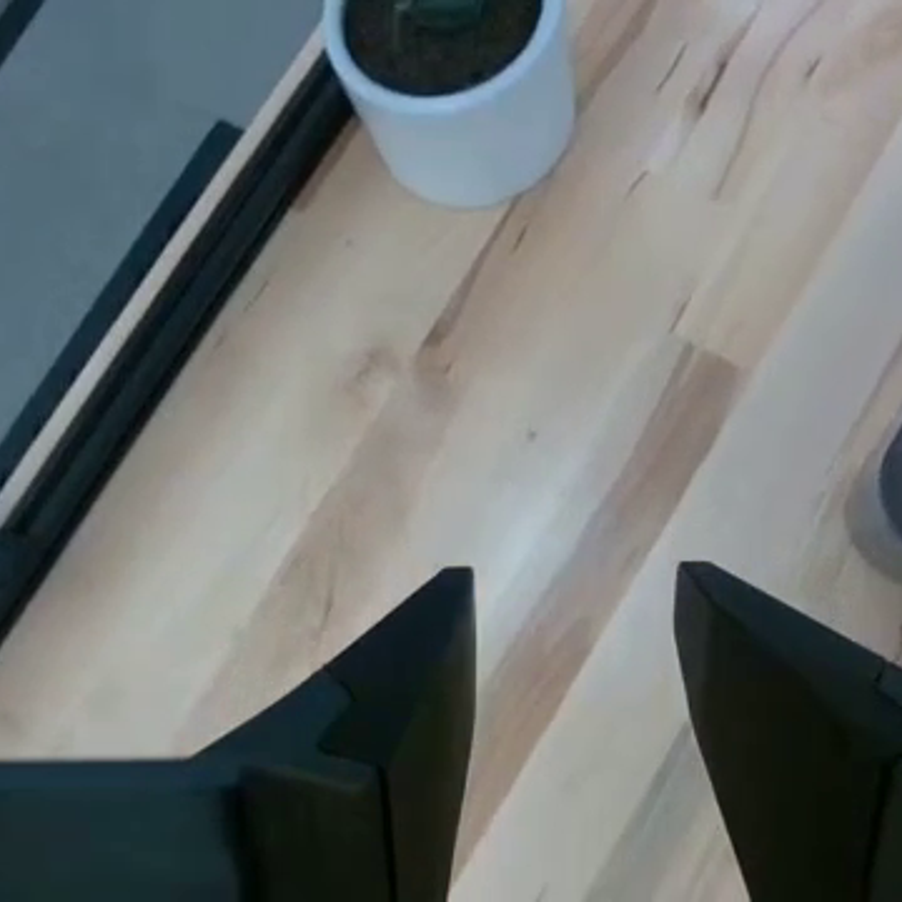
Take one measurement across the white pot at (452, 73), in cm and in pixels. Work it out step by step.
Physical span ≈ 9.6 cm
Opposite edges: (354, 103), (575, 103)
Span in pixels = 575 − 354 = 221 px
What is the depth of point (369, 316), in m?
0.372
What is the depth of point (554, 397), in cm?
34.9
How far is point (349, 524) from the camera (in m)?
0.350
